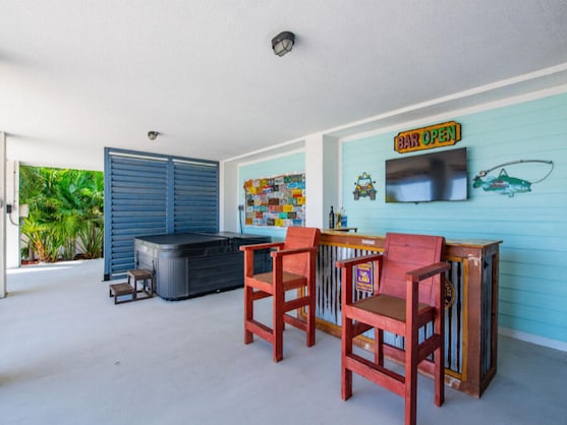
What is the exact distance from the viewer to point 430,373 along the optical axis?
2.14m

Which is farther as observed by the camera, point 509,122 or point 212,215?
point 212,215

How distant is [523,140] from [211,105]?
3303 mm

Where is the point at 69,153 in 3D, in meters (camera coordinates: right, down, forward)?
(-4.30, -1.21, 6.20)

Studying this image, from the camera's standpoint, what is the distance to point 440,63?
236 cm

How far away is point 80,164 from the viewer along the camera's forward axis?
767cm

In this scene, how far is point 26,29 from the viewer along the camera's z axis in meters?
2.04

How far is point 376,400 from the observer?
1919 mm

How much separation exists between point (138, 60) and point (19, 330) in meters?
3.06

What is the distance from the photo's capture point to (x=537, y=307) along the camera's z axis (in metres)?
2.69

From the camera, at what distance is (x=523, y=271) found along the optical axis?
9.08 feet

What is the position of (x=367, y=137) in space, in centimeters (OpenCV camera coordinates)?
(123, -108, 419)

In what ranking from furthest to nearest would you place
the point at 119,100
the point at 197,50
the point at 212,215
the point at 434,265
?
1. the point at 212,215
2. the point at 119,100
3. the point at 197,50
4. the point at 434,265

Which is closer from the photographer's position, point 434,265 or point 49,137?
point 434,265

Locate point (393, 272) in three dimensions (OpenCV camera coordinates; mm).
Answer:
(835, 457, 2185)

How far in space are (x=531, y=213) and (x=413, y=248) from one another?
63.0 inches

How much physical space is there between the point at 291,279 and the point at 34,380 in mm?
2066

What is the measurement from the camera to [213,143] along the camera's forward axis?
530cm

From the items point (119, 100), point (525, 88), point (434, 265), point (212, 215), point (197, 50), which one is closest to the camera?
point (434, 265)

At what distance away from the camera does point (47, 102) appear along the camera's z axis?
3.36 m

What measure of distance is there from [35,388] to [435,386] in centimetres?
277

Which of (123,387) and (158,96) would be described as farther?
(158,96)

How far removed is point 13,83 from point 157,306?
282cm
